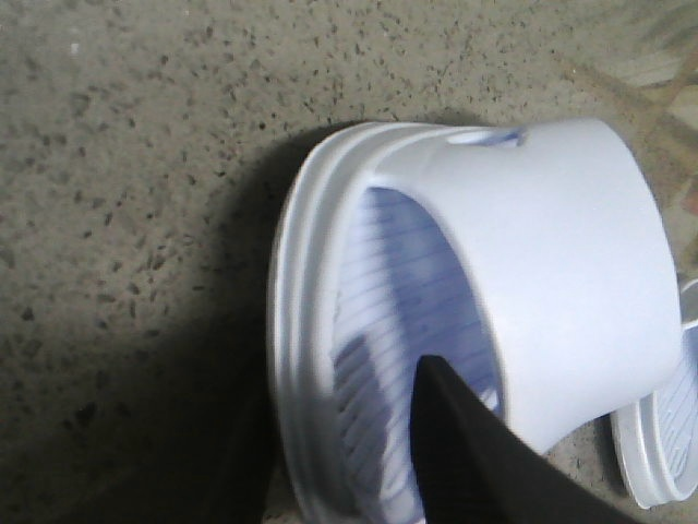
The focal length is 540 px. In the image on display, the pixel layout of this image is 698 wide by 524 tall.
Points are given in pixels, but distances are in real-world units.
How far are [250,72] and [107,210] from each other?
51 millimetres

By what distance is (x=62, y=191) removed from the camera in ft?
0.329

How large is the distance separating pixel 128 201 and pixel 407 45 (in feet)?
0.372

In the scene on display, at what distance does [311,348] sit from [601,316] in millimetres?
80

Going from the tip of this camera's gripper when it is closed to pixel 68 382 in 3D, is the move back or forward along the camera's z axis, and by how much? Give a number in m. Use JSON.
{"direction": "back", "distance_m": 0.018}

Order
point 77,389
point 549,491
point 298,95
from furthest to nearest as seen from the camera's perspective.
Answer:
point 298,95 → point 77,389 → point 549,491

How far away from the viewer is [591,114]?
0.989 ft

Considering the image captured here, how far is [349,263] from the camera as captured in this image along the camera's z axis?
11.6 centimetres

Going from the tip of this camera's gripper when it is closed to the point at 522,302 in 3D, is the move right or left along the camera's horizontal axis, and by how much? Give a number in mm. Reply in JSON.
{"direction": "right", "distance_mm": 40}

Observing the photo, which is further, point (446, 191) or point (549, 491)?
point (446, 191)

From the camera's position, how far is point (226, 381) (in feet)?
0.313

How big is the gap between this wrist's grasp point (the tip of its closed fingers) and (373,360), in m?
0.009

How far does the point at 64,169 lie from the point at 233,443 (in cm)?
5.9

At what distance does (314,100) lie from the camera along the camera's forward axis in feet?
0.488

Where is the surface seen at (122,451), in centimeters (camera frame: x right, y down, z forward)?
(-4.3, 4.0, 10.4)

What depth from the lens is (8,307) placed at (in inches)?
3.64

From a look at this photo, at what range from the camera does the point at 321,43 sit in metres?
0.153

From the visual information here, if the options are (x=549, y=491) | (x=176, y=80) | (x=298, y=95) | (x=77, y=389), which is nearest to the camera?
(x=549, y=491)

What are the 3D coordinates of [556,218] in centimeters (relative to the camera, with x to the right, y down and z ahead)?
(5.3, -0.5, 13.8)

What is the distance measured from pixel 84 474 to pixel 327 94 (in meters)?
0.108

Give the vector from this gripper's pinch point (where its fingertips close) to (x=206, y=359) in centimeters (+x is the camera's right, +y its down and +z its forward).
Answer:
(-3.1, -0.7, 0.2)

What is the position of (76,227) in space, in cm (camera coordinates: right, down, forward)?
(-5.1, -0.2, 10.2)

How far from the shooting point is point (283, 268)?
0.351 feet

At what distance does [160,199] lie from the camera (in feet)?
0.374

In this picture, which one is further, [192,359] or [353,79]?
[353,79]

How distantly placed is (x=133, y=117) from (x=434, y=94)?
11.2 cm

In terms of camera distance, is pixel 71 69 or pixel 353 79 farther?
pixel 353 79
